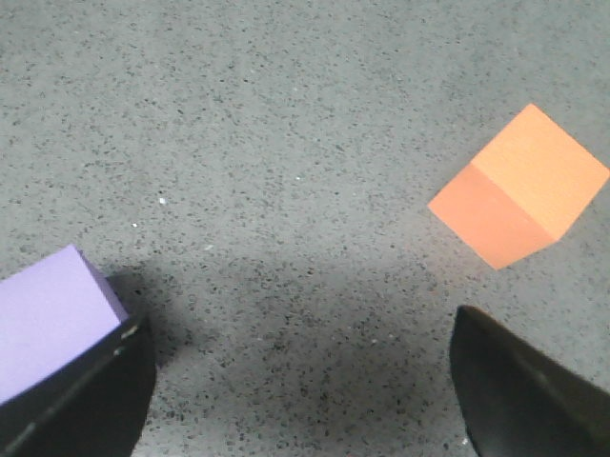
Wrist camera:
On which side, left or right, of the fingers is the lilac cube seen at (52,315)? left
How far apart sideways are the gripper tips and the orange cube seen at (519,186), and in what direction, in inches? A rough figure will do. right by 4 inches
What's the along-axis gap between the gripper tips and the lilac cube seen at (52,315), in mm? 67 millimetres
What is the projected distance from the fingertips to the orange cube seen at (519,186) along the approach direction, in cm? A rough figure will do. 14 centimetres
